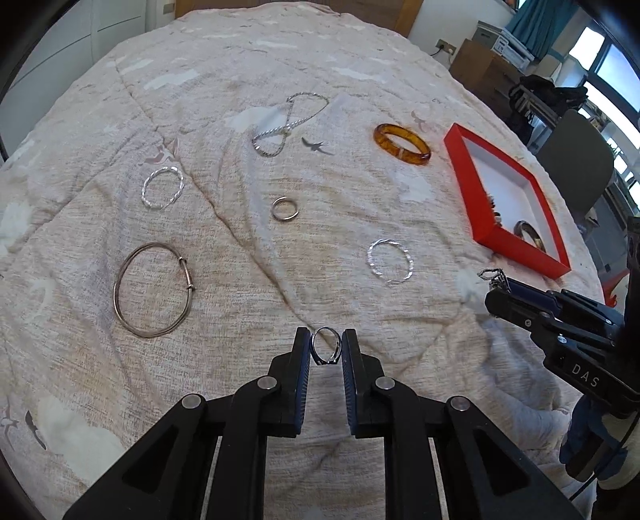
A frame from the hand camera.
From the camera, how far is the spot at (215, 176)?
Answer: approximately 17.5 cm
what is distance between the spot at (215, 176) and the spot at (400, 175)
Answer: approximately 17.7 cm
Give the range difference of the spot at (417, 308) relative to the spot at (347, 474).
Answer: approximately 5.9 cm
Between the spot at (296, 354) and the spot at (493, 295), which is at greater depth?
Answer: the spot at (493, 295)
Report the point-to-point distance between the spot at (415, 164) and the spot at (296, 354).
Answer: approximately 24.9 cm
